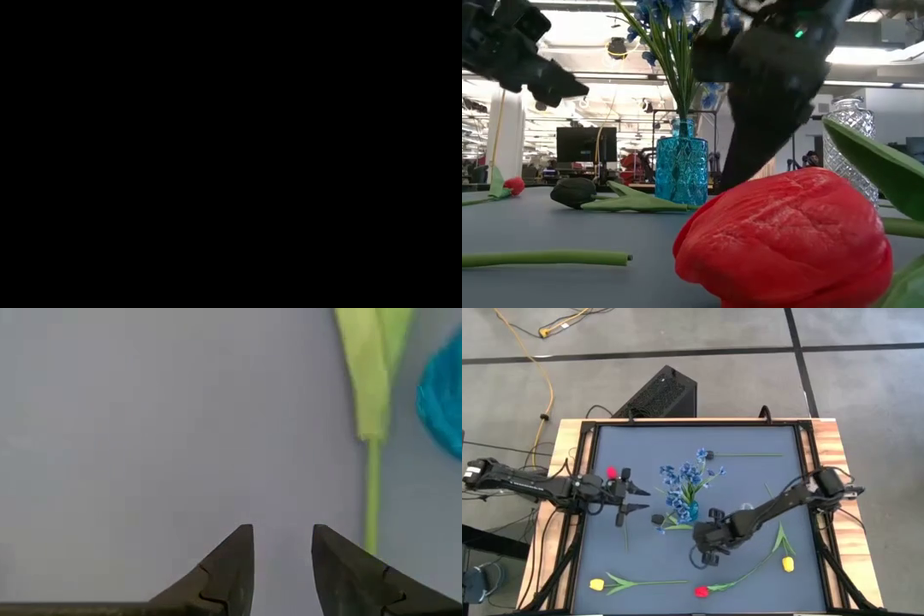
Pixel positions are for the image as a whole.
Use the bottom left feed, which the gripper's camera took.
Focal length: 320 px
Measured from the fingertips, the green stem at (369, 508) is 5 cm away.
